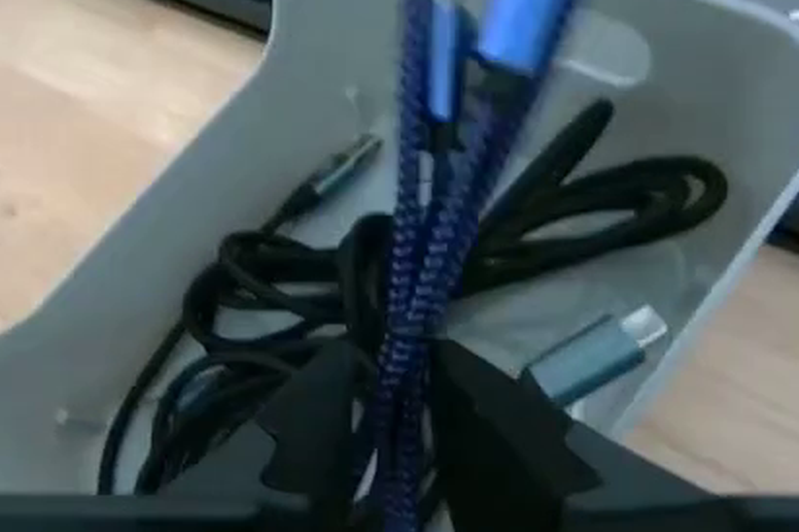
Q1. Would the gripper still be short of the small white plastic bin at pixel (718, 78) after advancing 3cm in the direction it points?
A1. Yes.

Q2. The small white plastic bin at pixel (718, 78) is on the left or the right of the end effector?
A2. right

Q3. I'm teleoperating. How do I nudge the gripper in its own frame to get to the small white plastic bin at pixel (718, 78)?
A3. Right: 7.3cm, up: 4.5cm, forward: 4.1cm.

